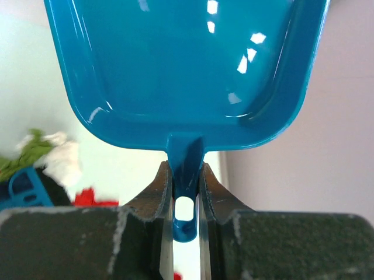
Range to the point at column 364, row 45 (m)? 0.389 meters
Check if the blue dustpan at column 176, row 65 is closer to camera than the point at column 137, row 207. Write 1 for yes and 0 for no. 0
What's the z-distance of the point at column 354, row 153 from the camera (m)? 0.379 meters
